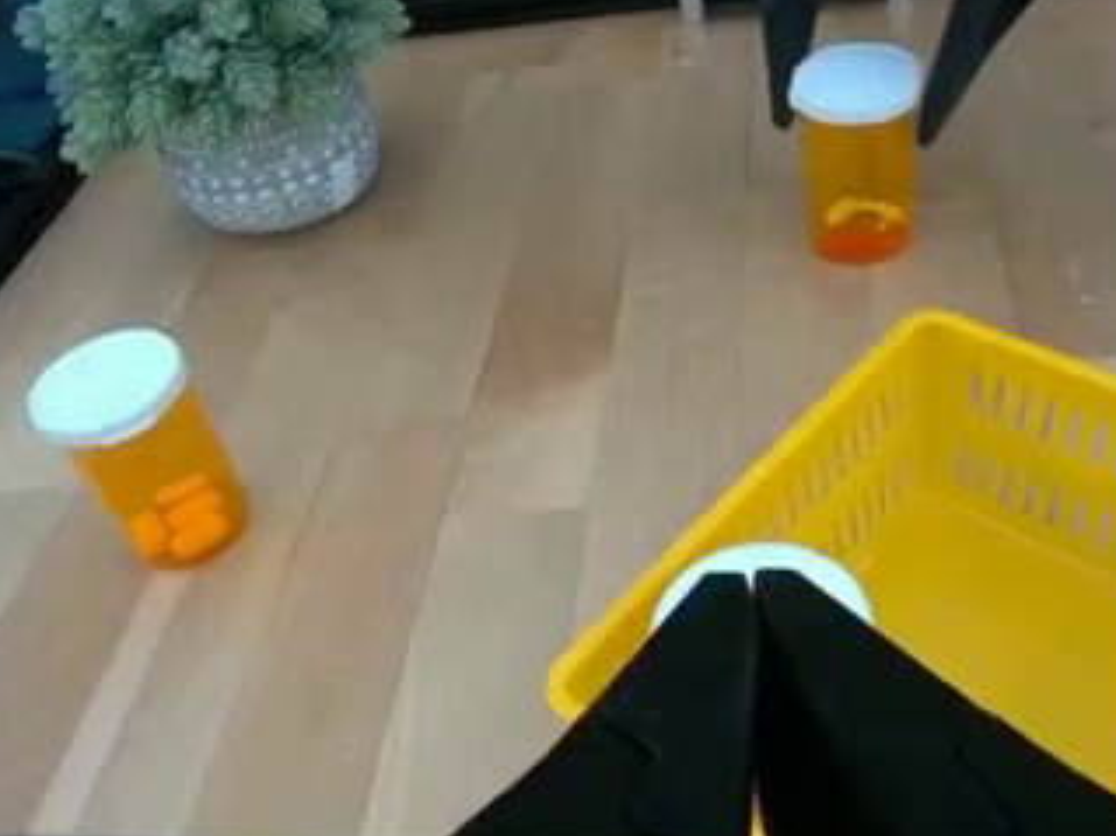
If this photo were printed on thin paper and viewed from the front, which side would the basket at 1075,526 be on, left or right?
1. right
2. left
1.

If the camera rolled a full turn around its lens axis, which side of the image would the basket at 1075,526 be on, left or right?
1. right
2. left
1.

